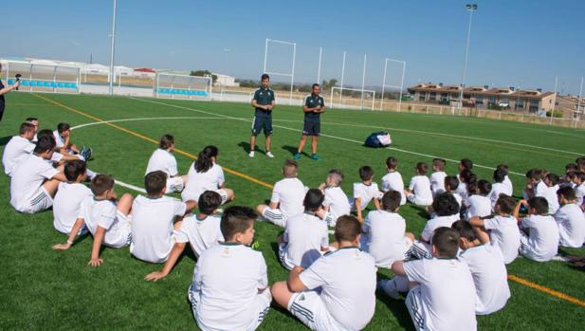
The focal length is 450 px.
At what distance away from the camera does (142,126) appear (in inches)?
687

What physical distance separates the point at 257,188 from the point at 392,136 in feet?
43.2

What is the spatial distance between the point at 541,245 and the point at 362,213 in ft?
9.94

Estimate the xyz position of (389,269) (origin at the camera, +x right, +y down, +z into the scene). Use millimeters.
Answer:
(1224, 1320, 5656)

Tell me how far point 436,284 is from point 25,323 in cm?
364

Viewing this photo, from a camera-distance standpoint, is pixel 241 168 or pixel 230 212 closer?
pixel 230 212

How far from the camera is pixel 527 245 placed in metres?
6.37

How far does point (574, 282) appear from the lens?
5.77 m

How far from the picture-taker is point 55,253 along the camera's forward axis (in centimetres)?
541

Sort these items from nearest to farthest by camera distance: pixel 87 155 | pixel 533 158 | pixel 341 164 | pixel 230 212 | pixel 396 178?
pixel 230 212 < pixel 396 178 < pixel 87 155 < pixel 341 164 < pixel 533 158

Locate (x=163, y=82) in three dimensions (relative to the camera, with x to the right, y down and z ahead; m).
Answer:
(-12.38, -8.01, 42.91)

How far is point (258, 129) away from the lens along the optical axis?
12617mm

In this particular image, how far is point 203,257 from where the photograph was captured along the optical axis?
402 cm

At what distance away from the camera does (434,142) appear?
65.7ft

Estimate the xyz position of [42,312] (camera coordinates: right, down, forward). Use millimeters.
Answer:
(-2305, 1354, 4117)

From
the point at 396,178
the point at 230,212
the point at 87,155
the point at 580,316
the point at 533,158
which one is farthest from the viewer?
the point at 533,158

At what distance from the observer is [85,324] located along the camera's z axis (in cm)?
400

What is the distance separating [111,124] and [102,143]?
4.57 metres

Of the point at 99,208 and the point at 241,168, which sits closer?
the point at 99,208

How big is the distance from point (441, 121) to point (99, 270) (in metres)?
35.3

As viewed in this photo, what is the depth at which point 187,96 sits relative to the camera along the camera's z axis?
43.3 m

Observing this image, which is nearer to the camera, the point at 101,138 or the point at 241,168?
the point at 241,168

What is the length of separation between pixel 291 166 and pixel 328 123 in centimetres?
1841
